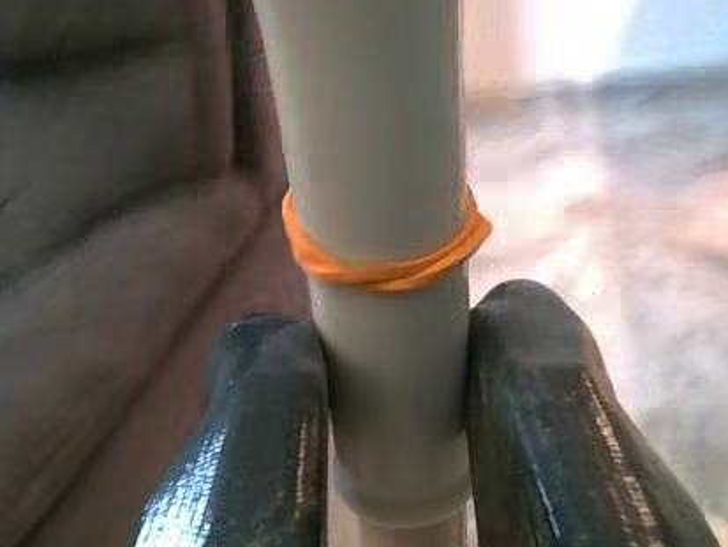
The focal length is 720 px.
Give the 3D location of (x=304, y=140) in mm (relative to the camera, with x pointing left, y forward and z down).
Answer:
(6, 76, -14)

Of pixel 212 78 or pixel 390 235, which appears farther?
pixel 212 78

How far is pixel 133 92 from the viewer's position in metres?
0.93

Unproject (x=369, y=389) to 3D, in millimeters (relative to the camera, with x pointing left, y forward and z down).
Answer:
(-1, 89, 14)

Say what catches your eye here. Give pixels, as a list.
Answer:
- orange rubber band (383, 276)

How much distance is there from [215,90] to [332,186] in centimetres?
93.7

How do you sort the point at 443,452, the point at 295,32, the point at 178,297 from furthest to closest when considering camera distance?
the point at 178,297, the point at 443,452, the point at 295,32

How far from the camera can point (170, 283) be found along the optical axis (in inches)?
32.95

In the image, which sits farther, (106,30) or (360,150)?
(106,30)

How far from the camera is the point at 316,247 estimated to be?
0.270 feet

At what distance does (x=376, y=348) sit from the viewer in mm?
86

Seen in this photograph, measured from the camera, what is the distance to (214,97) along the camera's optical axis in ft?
3.15

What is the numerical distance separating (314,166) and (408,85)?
13 millimetres

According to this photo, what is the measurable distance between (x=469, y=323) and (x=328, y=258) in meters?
0.02

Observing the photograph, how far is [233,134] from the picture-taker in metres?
1.01

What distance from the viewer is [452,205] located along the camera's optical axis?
0.08m

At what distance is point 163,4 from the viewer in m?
0.92
